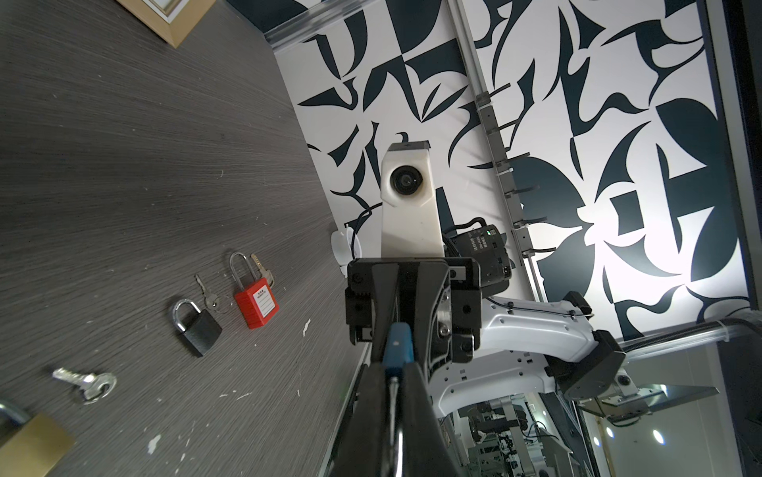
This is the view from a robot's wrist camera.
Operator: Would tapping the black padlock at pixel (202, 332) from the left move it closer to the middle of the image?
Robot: yes
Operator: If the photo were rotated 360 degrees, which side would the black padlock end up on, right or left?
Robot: left
